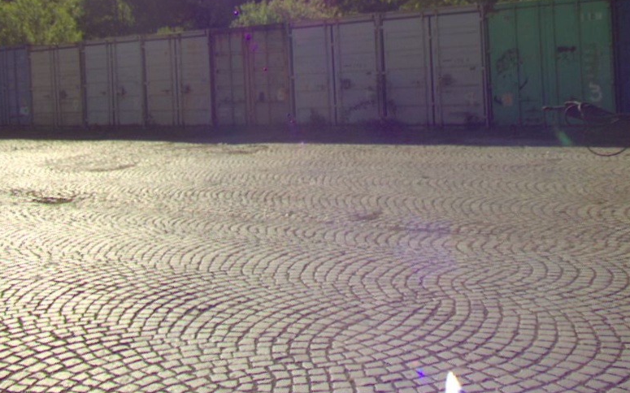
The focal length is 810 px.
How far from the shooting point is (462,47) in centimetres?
1673

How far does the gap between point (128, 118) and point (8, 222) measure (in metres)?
12.9

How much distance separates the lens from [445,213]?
8749mm

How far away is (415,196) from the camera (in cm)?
986

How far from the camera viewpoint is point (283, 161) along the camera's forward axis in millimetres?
13906

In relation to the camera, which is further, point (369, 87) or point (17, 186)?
point (369, 87)

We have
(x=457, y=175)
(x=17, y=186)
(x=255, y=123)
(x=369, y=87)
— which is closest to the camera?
(x=457, y=175)

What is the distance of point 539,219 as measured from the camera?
26.6 ft

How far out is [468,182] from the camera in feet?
35.0

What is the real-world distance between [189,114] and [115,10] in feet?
111

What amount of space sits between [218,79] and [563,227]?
13.8m

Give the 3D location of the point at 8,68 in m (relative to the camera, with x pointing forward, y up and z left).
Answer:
(24.82, 3.89, 9.67)

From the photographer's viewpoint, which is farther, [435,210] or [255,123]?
[255,123]

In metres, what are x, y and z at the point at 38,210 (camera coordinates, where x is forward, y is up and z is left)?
(10.44, -0.18, 3.59)

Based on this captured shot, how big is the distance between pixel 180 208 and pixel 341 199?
6.57 ft

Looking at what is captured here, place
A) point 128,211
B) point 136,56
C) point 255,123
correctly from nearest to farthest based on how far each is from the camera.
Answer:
point 128,211, point 255,123, point 136,56

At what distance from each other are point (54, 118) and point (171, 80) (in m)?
4.91

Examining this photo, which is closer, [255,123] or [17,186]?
[17,186]

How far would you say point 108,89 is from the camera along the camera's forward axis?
73.9ft

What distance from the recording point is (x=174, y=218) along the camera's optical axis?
9374 millimetres

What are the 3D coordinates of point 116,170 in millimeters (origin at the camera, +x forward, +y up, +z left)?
(14798, 462, 3647)

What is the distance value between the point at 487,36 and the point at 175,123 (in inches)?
347

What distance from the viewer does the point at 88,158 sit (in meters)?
16.6
